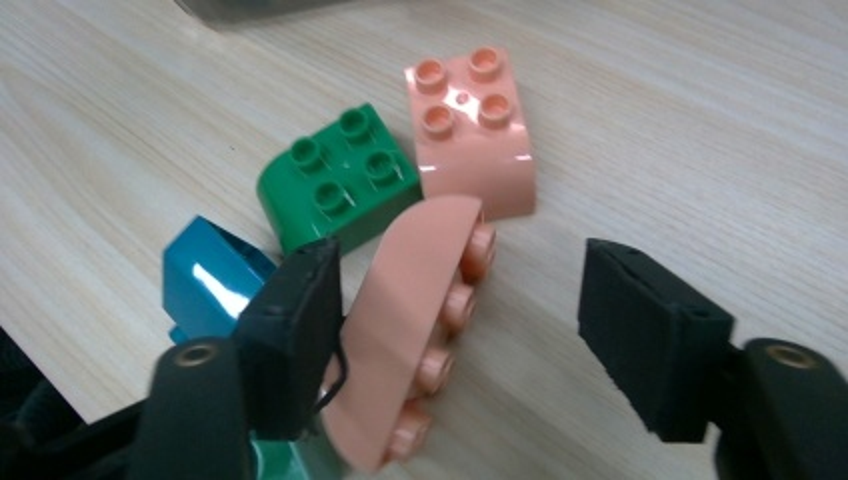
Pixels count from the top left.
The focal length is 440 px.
(1) A curtain drawn sideways across the camera's view hides the green brick at pixel [341, 185] sooner than the salmon-pink rounded brick at pixel [473, 139]. Was it drawn from the left or right?
Solution: left
(2) Told to pick the object farther left in the photo, which should the robot choose: the salmon-pink rounded brick at pixel [473, 139] or the green brick at pixel [341, 185]?
Solution: the green brick
